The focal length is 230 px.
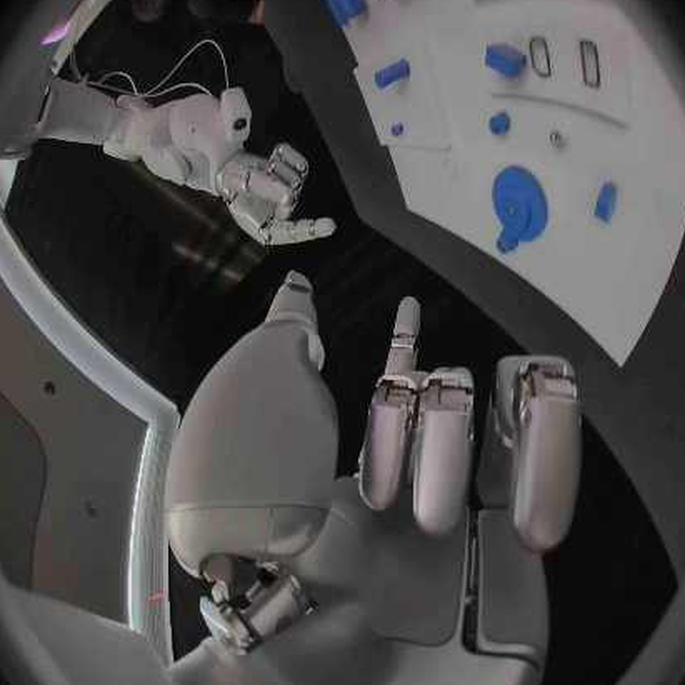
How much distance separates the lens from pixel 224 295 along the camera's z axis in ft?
4.363

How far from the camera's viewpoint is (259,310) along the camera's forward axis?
145.0 cm

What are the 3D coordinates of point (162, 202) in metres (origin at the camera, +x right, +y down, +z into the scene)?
(-0.791, -0.497, 0.744)

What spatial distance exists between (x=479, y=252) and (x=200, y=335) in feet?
5.426

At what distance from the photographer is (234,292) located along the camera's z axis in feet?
4.395

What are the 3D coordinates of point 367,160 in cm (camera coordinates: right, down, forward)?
(5.2, -31.6, 43.4)

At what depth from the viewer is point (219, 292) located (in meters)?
1.310

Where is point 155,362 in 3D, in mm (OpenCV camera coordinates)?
(-1461, 113, 1423)

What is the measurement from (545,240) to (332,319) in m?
0.818

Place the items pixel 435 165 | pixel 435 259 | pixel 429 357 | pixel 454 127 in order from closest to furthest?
1. pixel 454 127
2. pixel 435 165
3. pixel 435 259
4. pixel 429 357

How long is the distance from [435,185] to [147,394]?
6.858 feet

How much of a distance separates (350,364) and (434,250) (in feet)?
1.499

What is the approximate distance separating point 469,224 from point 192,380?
1.955m

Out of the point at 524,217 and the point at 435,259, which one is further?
the point at 435,259

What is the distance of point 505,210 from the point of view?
179 millimetres

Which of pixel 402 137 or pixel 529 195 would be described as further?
pixel 402 137

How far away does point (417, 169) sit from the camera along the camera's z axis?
296 mm

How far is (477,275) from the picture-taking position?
0.297 m

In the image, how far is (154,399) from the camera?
143.3 centimetres

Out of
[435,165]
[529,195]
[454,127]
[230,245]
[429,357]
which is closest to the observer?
[529,195]

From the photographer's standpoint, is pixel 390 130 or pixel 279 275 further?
pixel 279 275

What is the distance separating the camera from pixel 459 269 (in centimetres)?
33.1

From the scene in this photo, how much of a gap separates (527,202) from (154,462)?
1943 millimetres
